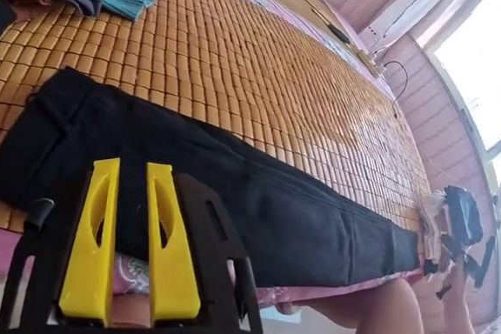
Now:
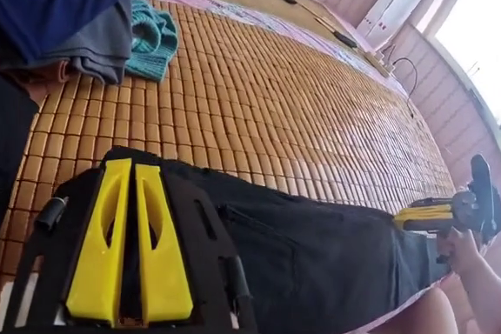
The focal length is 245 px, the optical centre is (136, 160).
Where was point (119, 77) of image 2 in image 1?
[95, 9]
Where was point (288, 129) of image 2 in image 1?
[254, 82]
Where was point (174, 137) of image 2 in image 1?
[136, 63]
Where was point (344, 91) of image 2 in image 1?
[324, 72]
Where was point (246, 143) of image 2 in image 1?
[206, 80]
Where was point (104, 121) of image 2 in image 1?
[76, 42]
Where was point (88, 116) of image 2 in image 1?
[62, 37]
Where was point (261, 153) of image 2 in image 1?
[220, 92]
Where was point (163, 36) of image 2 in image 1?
out of view
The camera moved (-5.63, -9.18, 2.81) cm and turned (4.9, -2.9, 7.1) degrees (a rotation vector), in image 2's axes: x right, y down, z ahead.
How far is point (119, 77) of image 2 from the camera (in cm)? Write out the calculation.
Match in image 1: (95, 9)
Lens distortion: too large to triangulate
Depth ≈ 38.9 cm
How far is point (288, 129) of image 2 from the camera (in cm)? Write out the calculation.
Match in image 1: (254, 82)
Lens distortion: too large to triangulate
Depth ≈ 44.4 cm
